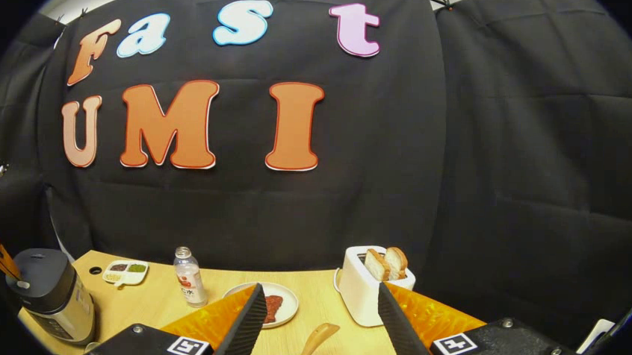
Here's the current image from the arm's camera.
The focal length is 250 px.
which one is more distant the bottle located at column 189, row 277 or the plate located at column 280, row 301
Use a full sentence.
Measured from the camera, the farther of the bottle located at column 189, row 277 and the plate located at column 280, row 301 is the plate.

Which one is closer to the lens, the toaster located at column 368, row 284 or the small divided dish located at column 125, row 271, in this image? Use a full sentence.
Looking at the toaster located at column 368, row 284 and the small divided dish located at column 125, row 271, the camera sits closer to the toaster.

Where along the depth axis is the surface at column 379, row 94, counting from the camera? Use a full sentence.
The depth of the surface at column 379, row 94 is 0.736 m.

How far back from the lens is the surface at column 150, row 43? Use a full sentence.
The surface at column 150, row 43 lies at roughly 0.554 m from the camera.

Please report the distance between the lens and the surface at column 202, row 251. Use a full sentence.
Along the camera's viewing axis, the surface at column 202, row 251 is 0.728 m out.

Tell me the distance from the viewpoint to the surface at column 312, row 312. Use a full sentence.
The distance between the lens and the surface at column 312, row 312 is 0.525 m.

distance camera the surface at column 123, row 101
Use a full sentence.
From where the picture was taken, the surface at column 123, row 101 is about 0.578 m away.

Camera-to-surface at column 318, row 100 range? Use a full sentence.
The camera sees the surface at column 318, row 100 at a depth of 0.705 m.

